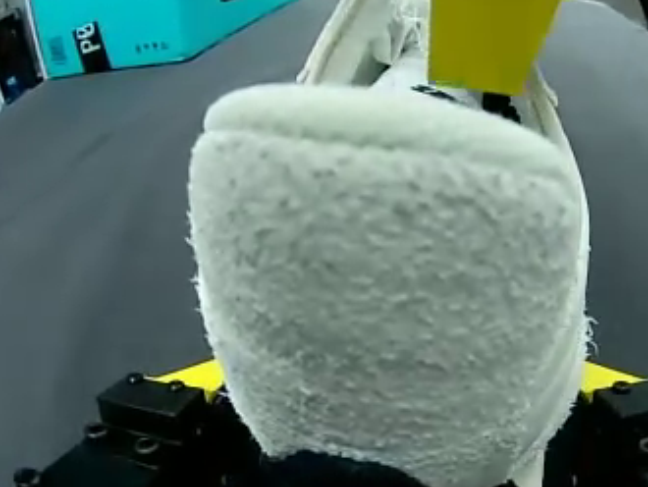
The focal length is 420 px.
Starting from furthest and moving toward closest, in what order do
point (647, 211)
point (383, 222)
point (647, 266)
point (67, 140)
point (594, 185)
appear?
point (67, 140) > point (594, 185) > point (647, 211) > point (647, 266) > point (383, 222)

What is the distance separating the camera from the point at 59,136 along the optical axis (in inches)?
12.87

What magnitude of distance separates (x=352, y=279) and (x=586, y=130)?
0.285m

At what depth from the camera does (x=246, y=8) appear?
0.524m

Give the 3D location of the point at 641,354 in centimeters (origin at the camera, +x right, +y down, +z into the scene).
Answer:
(12.0, 4.8, 12.3)

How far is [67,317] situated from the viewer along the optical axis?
170mm

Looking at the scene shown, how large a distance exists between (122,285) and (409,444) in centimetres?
16.4

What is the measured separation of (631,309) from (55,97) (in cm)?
59.2

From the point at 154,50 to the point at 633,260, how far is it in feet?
1.659

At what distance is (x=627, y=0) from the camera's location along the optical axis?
1.796 m

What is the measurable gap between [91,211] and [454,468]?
243mm

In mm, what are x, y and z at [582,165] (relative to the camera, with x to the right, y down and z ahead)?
(159, -46, 218)

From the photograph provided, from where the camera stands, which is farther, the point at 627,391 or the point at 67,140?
the point at 67,140

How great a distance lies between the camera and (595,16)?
1.881 ft

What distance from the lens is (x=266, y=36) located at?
18.96 inches

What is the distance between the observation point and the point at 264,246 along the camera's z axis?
52mm

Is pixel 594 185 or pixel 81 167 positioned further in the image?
pixel 81 167

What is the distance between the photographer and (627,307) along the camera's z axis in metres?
0.140

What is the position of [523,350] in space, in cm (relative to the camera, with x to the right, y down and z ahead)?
(2.7, 1.6, 5.3)

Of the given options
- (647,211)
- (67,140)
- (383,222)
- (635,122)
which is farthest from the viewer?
(67,140)

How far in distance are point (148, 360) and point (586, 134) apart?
0.299m

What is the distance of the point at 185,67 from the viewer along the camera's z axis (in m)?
0.416

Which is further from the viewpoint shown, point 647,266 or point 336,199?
point 647,266
